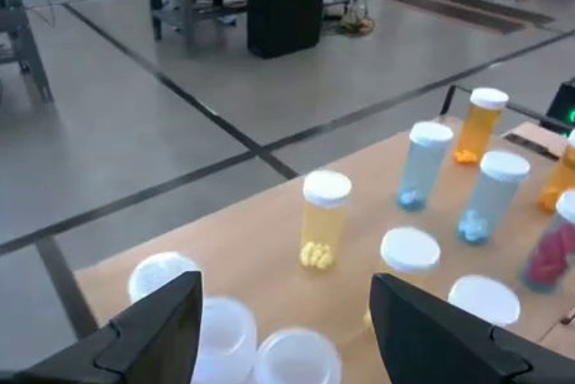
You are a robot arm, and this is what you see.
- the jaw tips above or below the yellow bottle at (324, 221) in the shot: below
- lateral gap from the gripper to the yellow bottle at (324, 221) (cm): right by 2.8
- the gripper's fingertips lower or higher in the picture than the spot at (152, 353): higher
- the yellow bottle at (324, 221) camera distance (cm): 23.7
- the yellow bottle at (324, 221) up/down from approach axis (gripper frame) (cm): down by 2.5
